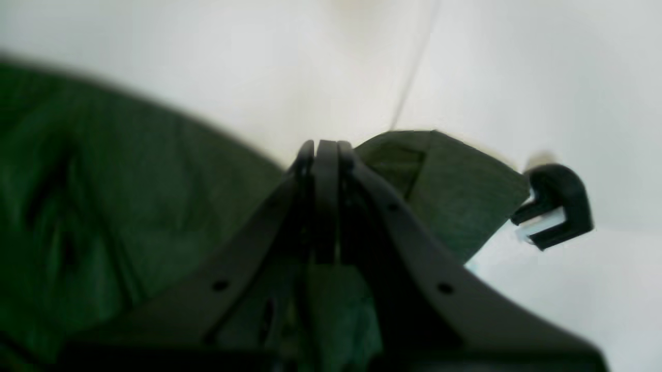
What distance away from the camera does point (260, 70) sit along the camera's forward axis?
19.0cm

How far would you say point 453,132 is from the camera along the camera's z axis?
18.2 centimetres

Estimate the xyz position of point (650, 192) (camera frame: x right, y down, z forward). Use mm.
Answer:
(201, 4, 175)

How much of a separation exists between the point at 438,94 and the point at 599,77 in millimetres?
95

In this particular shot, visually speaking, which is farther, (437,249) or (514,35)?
(514,35)

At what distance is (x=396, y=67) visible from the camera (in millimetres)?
181

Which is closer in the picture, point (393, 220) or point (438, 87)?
point (393, 220)

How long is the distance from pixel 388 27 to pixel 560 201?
152 millimetres

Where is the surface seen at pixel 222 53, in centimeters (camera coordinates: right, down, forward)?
(-7.3, -9.0, 19.1)

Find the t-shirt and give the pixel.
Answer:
[103,196]

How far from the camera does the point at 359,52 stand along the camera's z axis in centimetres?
18.2

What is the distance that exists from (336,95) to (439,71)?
66 millimetres

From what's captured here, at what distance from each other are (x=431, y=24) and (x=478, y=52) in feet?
0.111

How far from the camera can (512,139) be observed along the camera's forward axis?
0.179 meters

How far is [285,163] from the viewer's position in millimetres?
191

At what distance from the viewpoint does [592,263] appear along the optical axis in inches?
7.26

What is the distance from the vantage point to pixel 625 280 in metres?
0.184
